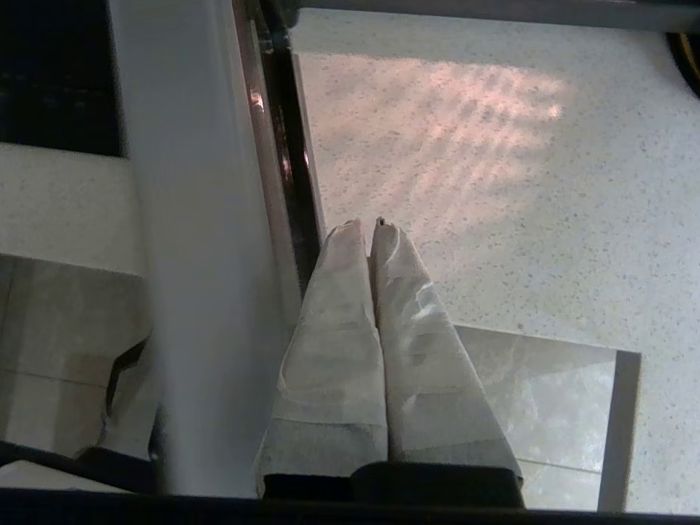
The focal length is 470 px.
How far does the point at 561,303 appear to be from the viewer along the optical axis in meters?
0.397

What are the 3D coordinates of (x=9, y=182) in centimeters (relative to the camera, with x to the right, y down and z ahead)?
(-30.7, -7.2, 40.2)

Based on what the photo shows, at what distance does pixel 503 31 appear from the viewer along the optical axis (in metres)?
0.407

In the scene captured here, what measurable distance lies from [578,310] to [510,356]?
6.6 cm

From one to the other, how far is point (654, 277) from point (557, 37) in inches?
8.48

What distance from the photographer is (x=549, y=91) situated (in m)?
0.406

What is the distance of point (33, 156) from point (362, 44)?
30.8 centimetres

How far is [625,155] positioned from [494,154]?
0.108m

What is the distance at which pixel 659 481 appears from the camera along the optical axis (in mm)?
392

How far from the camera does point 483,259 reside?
15.68 inches

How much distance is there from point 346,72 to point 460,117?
0.104m

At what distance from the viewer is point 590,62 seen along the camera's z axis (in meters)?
0.408

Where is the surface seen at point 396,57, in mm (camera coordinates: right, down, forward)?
(39, -175, 406)

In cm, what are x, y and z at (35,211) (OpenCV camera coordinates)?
(-28.1, -4.5, 40.1)

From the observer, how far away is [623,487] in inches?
15.58

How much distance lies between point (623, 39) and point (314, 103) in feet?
0.870

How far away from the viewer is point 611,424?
0.406 meters

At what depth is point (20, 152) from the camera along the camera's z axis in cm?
40.3
